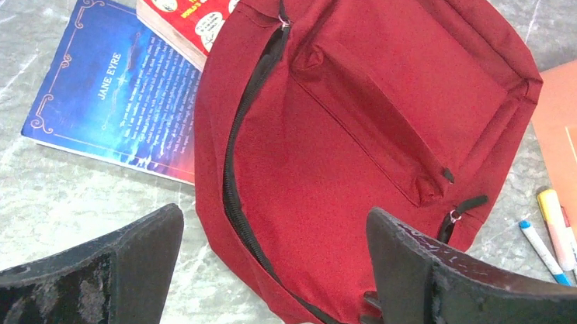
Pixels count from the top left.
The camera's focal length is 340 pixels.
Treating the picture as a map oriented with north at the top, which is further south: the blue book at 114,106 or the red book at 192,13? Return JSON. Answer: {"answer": "the blue book"}
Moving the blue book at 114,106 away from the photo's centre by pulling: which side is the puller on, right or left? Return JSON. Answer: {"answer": "left"}
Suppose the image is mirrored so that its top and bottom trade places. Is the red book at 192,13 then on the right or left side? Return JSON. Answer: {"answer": "left"}
